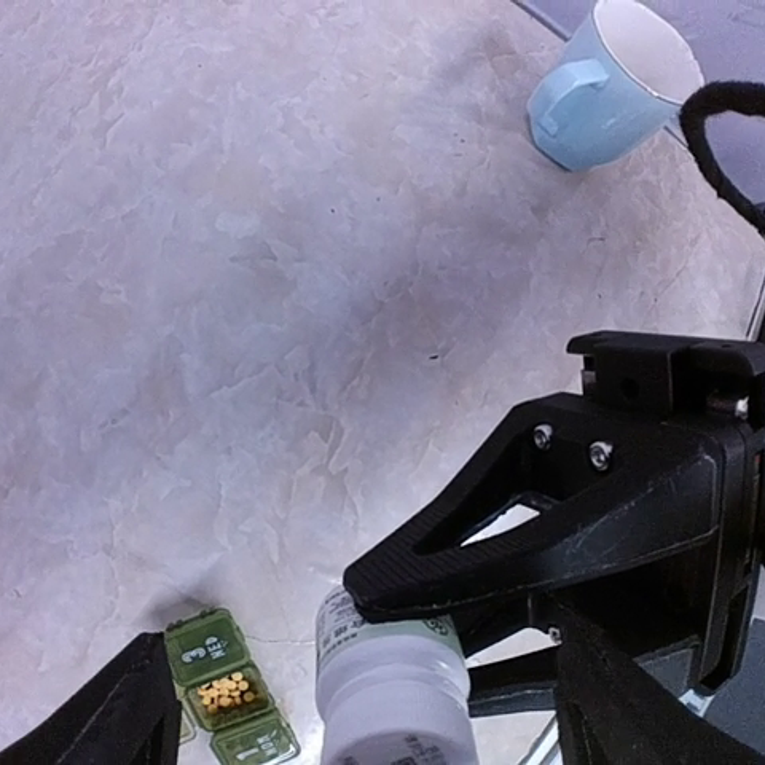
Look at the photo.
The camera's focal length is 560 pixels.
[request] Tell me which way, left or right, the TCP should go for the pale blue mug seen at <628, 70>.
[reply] right
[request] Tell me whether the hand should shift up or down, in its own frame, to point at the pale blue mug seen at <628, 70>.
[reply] up
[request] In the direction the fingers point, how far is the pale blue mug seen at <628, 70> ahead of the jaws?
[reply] 23.2 centimeters
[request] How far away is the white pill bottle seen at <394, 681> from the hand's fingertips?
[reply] 1.0 centimeters
